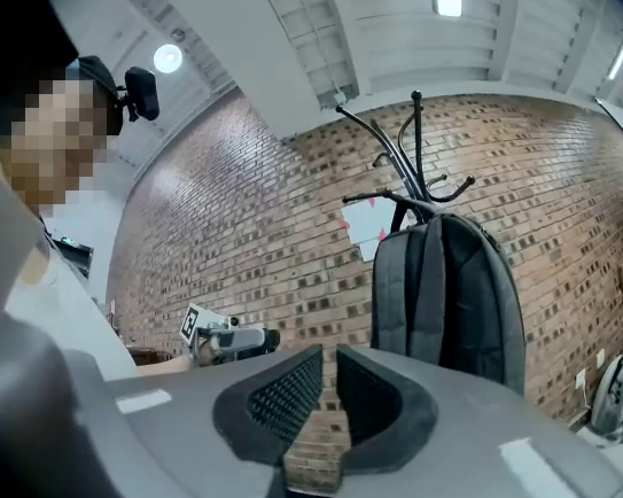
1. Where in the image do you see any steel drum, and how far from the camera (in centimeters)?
not found
2. The backpack seen at (446,296) is how far from the camera?
18.5 cm
